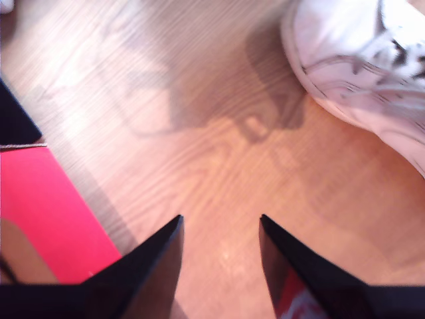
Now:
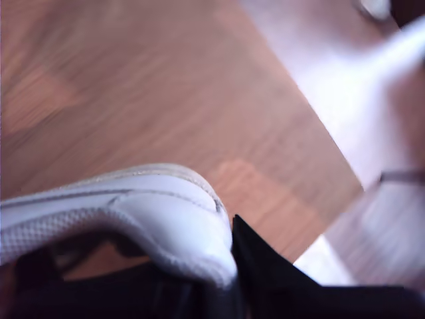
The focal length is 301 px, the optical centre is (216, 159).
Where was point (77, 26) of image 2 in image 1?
out of view
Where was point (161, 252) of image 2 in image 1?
moved
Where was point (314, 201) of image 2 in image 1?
out of view
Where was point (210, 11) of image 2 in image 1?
out of view
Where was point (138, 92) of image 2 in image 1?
out of view
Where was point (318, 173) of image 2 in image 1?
out of view
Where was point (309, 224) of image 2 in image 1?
out of view
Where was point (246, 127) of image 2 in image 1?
out of view
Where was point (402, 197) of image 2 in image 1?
out of view
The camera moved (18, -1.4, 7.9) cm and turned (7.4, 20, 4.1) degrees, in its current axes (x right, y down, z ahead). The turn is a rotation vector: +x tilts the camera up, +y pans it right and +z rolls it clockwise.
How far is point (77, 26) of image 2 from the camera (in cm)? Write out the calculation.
Match in image 1: out of view, so can't triangulate
Estimated depth ≈ 23.7 cm
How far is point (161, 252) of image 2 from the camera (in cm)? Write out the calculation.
Match in image 1: it moved, so can't triangulate
Estimated depth ≈ 7.8 cm
